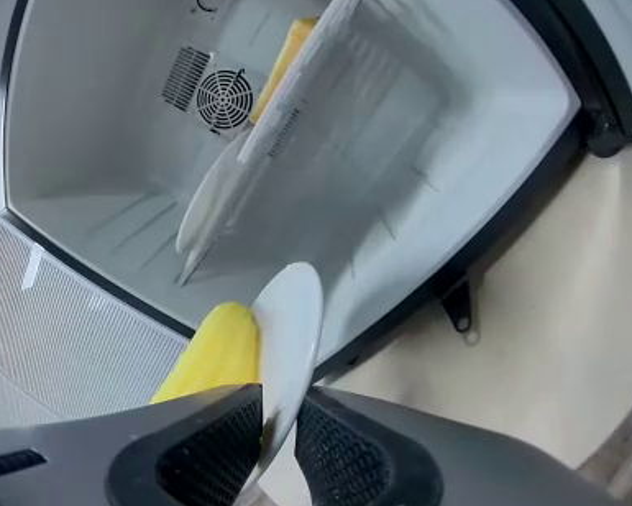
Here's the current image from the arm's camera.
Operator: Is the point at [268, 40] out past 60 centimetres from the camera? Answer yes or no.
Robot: No
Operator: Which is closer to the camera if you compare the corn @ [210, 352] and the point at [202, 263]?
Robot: corn @ [210, 352]
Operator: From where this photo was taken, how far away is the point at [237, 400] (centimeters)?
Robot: 8.5
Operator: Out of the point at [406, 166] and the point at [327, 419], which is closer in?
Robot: point at [327, 419]
